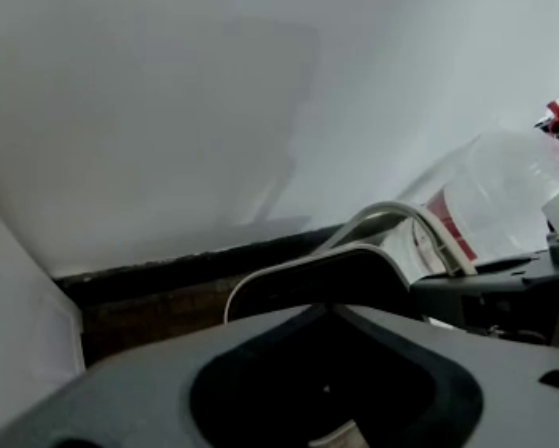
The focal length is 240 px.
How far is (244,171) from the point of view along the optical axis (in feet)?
0.792

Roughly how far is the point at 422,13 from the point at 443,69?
92 millimetres

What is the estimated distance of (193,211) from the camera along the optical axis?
0.265m

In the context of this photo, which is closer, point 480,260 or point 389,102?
point 389,102

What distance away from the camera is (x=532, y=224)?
24.1 cm

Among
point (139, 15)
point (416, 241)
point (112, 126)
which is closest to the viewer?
point (139, 15)

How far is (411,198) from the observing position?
1.708 ft

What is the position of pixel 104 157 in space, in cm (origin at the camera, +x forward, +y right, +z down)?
(16.5, -13.6, -4.6)

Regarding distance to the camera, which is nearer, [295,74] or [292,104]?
[295,74]

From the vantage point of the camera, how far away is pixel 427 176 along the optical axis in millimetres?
447

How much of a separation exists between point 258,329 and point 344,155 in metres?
0.242

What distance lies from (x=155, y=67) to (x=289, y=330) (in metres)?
0.162

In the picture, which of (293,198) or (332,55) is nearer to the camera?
(332,55)

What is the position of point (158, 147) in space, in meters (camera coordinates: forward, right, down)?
(0.179, -0.097, -0.057)

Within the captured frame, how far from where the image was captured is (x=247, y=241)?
14.86 inches

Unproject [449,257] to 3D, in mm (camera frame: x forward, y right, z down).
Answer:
(158, 130, 30)

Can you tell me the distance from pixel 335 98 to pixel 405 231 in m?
0.378

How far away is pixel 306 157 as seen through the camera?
0.257 meters

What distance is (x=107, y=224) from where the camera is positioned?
0.744 ft

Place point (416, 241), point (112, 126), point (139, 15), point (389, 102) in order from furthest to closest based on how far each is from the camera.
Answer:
point (416, 241) → point (389, 102) → point (112, 126) → point (139, 15)

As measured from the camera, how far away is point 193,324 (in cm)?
40.2

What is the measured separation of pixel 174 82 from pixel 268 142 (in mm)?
101

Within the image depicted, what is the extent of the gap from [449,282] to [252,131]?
0.639ft
